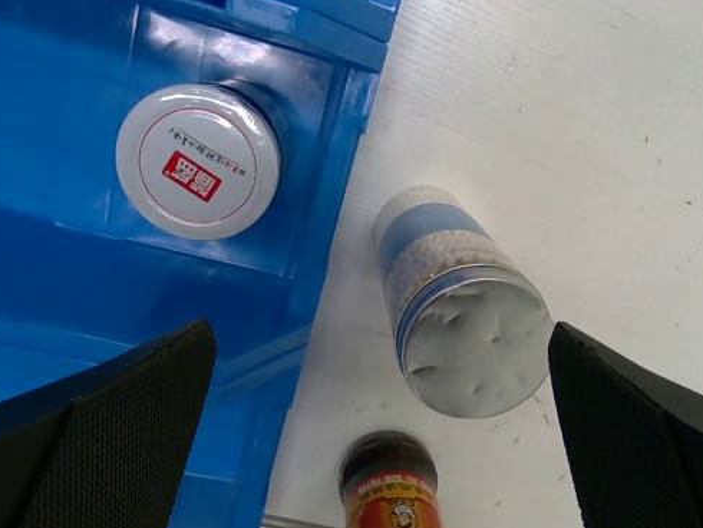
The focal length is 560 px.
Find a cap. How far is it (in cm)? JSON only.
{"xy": [197, 151], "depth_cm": 21.4}
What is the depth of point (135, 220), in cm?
31.3
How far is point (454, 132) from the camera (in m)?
0.321
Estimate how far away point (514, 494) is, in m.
0.413
